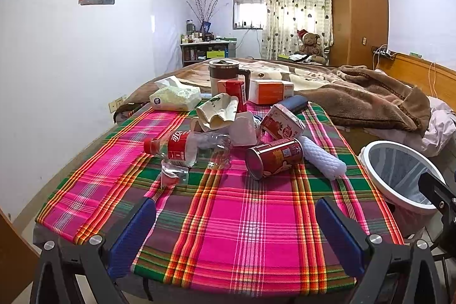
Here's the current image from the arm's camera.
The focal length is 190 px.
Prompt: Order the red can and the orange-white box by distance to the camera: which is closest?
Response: the red can

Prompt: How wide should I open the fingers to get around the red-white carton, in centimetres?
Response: around 7.1 centimetres

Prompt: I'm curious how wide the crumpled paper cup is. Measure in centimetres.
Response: around 7.8 centimetres

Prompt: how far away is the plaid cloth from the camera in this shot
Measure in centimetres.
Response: around 22.2 centimetres

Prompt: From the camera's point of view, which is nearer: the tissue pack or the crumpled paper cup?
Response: the crumpled paper cup

